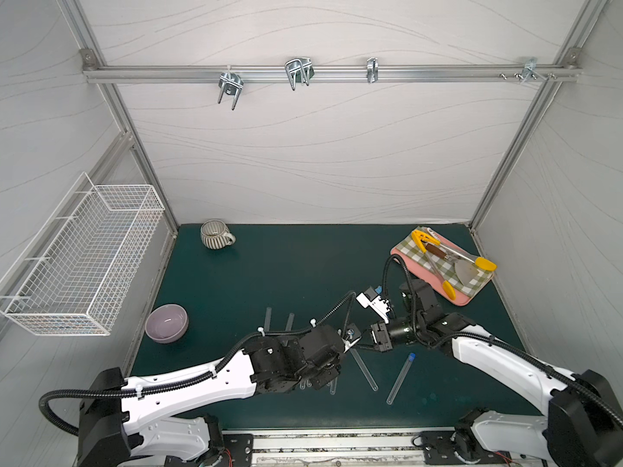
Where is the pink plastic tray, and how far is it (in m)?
(452, 243), 1.172 m
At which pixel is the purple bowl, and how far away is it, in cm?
(168, 323), 93.8 cm
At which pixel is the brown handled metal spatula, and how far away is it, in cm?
(466, 271), 108.9 cm
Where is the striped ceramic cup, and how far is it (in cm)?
(214, 232), 119.6 cm
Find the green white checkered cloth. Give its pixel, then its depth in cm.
(458, 270), 107.6 cm
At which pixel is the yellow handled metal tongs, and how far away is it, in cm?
(423, 239), 116.4 cm
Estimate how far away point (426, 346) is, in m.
0.62
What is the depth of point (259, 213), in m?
1.23
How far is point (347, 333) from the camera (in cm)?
62.3
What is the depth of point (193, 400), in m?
0.44
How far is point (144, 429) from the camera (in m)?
0.42
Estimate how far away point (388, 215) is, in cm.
124.7
